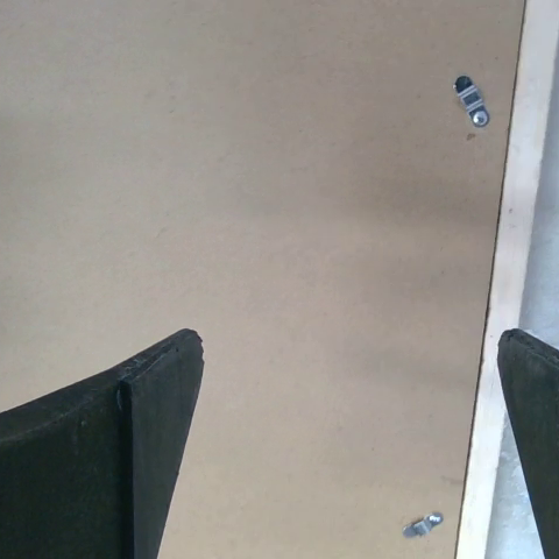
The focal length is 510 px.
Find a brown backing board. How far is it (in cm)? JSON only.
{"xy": [206, 165], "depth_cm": 24.4}
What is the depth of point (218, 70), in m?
0.233
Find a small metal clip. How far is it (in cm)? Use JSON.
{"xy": [467, 92], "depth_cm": 22.8}
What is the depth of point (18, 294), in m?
0.261
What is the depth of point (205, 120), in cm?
23.9
